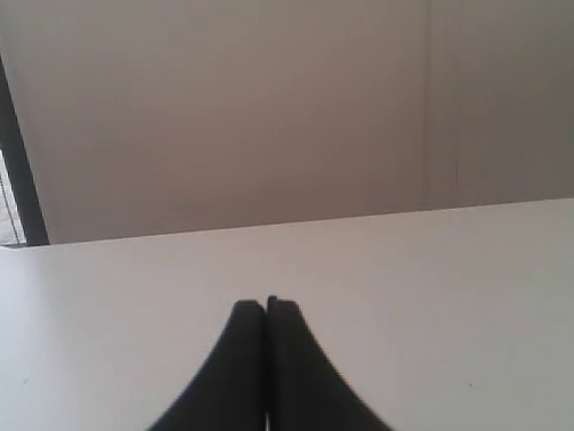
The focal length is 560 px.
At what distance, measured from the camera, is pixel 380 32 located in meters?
0.76

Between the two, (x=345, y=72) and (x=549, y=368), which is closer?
(x=549, y=368)

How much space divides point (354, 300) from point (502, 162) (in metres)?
0.42

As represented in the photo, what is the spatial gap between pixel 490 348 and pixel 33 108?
2.107 feet

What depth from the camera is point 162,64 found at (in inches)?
29.79

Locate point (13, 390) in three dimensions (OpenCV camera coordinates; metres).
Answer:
(-0.228, 0.145, 0.467)

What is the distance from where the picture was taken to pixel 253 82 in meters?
0.78

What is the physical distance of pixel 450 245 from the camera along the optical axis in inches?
25.94

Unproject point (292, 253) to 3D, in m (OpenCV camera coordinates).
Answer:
(0.007, 0.045, 0.663)

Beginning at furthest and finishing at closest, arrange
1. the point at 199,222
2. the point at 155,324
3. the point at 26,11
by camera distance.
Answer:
the point at 199,222 → the point at 26,11 → the point at 155,324

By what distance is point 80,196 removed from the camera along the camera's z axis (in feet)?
2.65

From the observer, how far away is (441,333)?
1.640 ft

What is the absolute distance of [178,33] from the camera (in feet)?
2.44

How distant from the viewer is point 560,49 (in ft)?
2.60

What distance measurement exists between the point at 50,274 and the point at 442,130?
1.853ft

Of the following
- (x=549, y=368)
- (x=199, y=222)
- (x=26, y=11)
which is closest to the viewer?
(x=549, y=368)

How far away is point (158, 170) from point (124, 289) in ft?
0.81

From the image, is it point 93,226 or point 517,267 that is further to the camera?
point 93,226

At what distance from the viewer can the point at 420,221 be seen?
28.64 inches

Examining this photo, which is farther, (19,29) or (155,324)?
(19,29)

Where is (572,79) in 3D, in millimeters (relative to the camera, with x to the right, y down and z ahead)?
(399, -192, 810)

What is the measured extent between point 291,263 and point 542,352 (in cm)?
26.6

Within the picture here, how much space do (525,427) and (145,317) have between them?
13.48 inches
